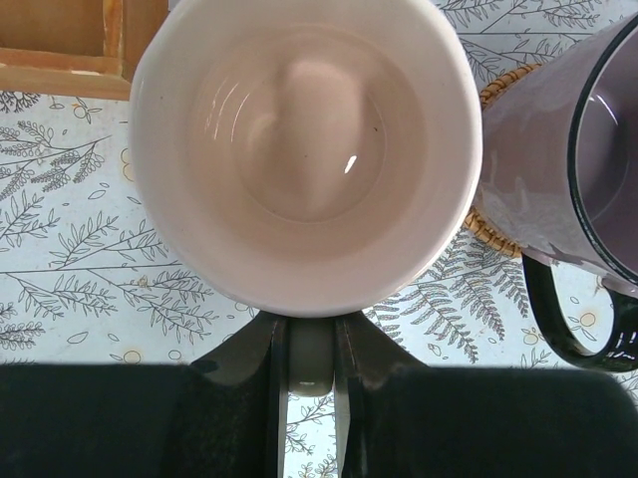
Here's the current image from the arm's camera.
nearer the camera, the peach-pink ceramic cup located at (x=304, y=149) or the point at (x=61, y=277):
peach-pink ceramic cup located at (x=304, y=149)
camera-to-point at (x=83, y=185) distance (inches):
7.4
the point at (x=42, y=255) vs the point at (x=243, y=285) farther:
point at (x=42, y=255)
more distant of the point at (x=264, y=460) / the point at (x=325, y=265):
point at (x=325, y=265)
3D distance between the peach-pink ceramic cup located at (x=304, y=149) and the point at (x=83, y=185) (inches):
5.0
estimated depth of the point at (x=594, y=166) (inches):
7.2
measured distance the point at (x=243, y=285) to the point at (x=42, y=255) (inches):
5.9
